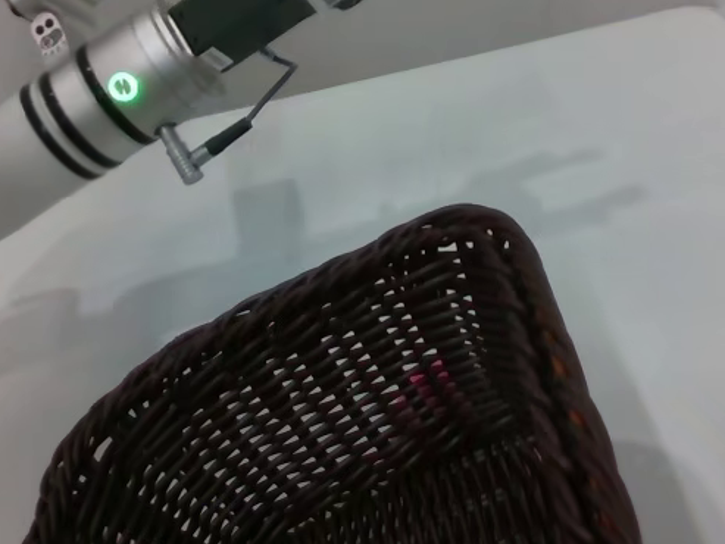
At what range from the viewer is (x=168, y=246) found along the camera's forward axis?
0.640 meters

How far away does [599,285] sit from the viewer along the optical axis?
1.586 feet

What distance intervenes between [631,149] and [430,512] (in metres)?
0.302

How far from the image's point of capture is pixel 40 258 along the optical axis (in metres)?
0.673

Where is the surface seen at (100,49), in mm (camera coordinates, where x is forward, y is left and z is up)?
(454, 130, 111)

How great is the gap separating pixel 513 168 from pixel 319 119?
0.204 m

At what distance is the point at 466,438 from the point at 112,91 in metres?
0.243

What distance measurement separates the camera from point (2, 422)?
0.532 metres

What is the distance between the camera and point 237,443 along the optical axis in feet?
1.313

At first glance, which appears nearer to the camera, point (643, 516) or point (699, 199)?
point (643, 516)

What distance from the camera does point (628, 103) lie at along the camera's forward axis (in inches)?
24.90

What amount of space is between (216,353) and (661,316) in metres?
0.227

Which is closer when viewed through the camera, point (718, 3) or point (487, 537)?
point (487, 537)

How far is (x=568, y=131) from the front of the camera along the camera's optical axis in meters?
0.624

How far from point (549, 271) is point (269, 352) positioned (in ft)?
0.635

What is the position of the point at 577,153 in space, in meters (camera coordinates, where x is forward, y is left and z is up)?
(0.598, -0.146, 0.080)

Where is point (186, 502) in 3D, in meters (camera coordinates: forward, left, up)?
(0.396, 0.077, -0.101)

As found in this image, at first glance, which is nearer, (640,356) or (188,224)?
(640,356)

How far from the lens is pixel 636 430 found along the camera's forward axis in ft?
1.309

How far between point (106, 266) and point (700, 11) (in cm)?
50.5

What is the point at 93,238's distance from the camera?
0.676 m
